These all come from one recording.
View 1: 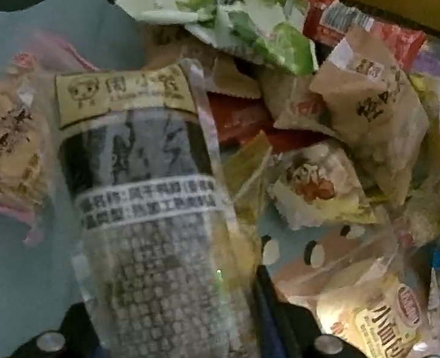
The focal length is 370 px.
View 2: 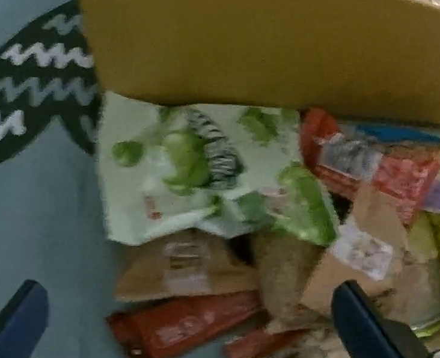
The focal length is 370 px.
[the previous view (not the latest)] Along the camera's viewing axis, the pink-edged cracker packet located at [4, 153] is fifteen centimetres out.
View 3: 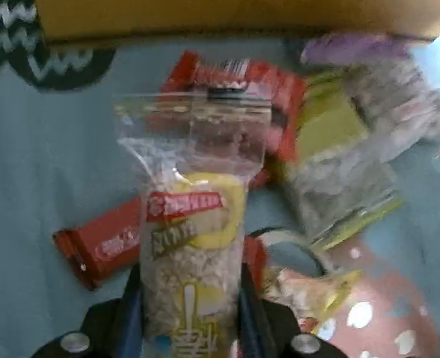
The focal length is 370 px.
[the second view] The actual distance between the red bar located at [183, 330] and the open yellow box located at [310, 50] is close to fourteen centimetres.
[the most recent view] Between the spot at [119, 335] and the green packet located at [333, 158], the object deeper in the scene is the green packet located at [333, 158].
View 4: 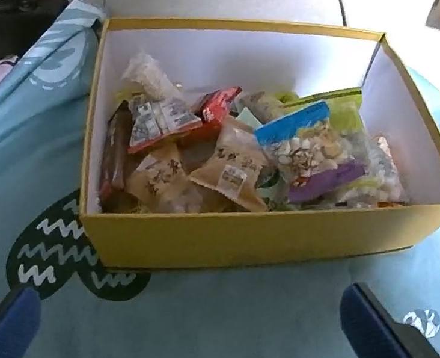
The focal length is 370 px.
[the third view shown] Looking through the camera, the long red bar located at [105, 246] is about seventeen centimetres away.
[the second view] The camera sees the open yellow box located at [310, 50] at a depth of fifteen centimetres.
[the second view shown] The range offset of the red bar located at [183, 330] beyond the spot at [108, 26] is four centimetres.
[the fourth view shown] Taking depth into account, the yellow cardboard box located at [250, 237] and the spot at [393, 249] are eighteen centimetres apart.
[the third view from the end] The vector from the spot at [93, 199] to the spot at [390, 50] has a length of seventeen centimetres.
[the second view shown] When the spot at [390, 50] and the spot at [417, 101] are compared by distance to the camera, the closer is the spot at [390, 50].
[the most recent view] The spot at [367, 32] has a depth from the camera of thirty-eight centimetres.
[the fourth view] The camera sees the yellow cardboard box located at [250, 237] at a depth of twenty-seven centimetres.
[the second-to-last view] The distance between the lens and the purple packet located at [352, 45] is twenty centimetres.
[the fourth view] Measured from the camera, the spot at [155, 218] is twenty-three centimetres away.
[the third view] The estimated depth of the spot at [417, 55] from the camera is twenty-eight centimetres.
